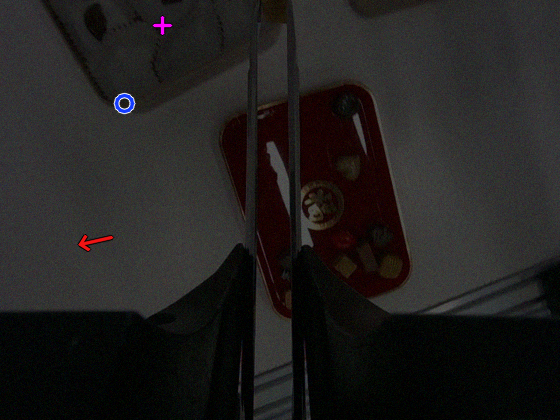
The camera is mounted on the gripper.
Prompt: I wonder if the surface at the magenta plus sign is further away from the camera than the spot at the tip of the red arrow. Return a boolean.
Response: false

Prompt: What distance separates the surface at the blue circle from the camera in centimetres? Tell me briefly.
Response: It's 29.9 cm away.

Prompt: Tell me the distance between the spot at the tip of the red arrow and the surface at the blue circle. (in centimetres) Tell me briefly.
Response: 17.2 cm

